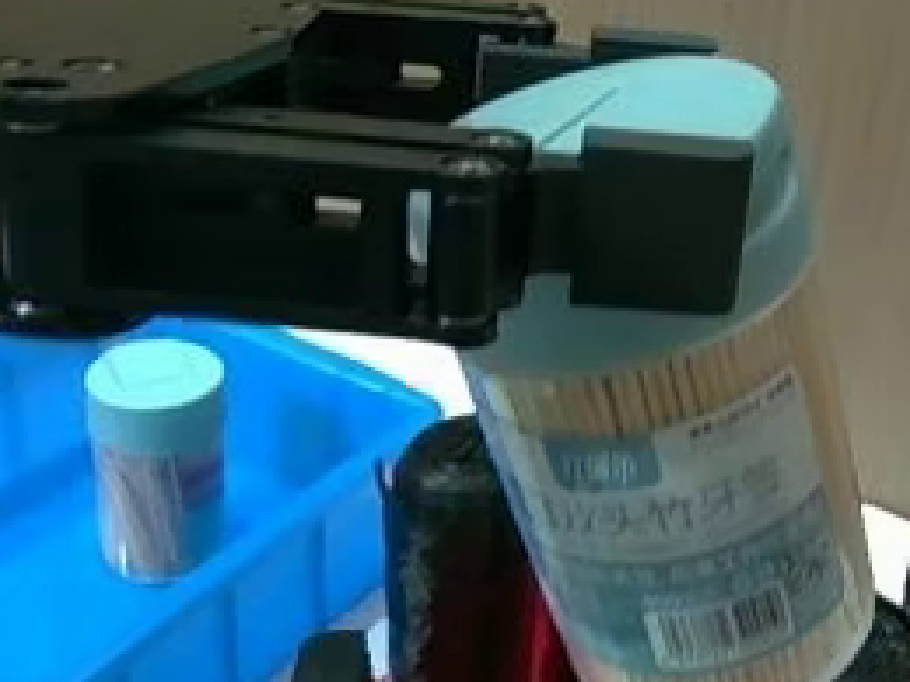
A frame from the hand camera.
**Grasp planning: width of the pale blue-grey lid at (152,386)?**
About 1.8 inches.

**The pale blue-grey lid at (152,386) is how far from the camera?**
19.8 inches, roughly.

